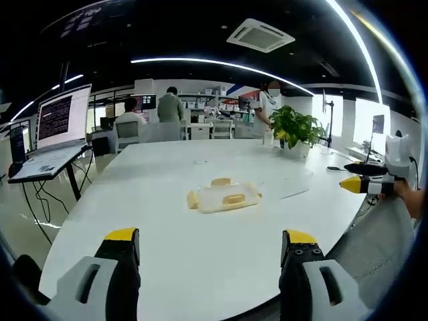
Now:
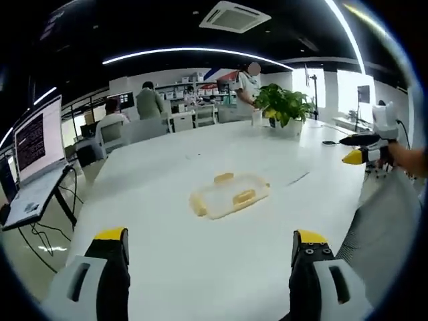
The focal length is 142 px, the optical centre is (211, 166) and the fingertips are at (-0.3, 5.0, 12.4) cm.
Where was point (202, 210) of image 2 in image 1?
[195, 205]
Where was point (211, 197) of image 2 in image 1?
[204, 194]
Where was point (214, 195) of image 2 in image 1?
[207, 193]
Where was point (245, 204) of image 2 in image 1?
[235, 206]
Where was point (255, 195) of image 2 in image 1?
[244, 200]
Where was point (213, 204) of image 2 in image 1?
[205, 201]
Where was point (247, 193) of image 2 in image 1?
[237, 196]
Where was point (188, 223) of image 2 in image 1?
[181, 214]
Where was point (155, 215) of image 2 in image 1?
[153, 203]
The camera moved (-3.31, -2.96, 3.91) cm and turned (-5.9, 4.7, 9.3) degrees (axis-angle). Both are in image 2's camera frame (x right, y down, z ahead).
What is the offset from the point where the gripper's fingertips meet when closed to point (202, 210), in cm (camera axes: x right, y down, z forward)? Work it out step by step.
Same point in image 1: (195, 205)
Lens distortion: small
With the camera's turn undone = (195, 205) rotated by (5.9, -4.7, -9.3) degrees = (189, 193)
Shift in y = 193 - 210 = -17 px
Pixels from centre = 193 - 166 = 27 px
Depth = (focal length * move down - pixels from centre * move ahead) / shift = (142 * (-2.96) - 27 * 3.91) / (-17) = (-420.32 - 105.57) / (-17) = -525.89 / (-17) = 30.9 cm
Right of the camera: about -1.9 cm
Down from the camera: about 10.2 cm
From the fingertips = (right, down, depth) - fingertips = (-1.9, 10.2, 30.9) - (-0.3, 5.0, 12.4) = (-1.6, 5.2, 18.5) cm
Between the fingers? no
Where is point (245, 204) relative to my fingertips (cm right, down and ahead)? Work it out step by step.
Same point in image 1: (235, 206)
Lens distortion: small
With the camera's turn undone = (235, 206) rotated by (5.9, -4.7, -9.3) degrees = (228, 187)
Shift in x = 228 - 245 = -17 px
Pixels from centre = 228 - 211 = 17 px
Depth = (focal length * move right - pixels from centre * move ahead) / shift = (142 * (-3.31) - 17 * 3.91) / (-17) = (-470.02 - 66.47) / (-17) = -536.49 / (-17) = 31.6 cm
Right of the camera: about 8.0 cm
Down from the camera: about 9.1 cm
From the fingertips = (right, down, depth) - fingertips = (8.0, 9.1, 31.6) - (-0.3, 5.0, 12.4) = (8.3, 4.1, 19.2) cm
Between the fingers? no
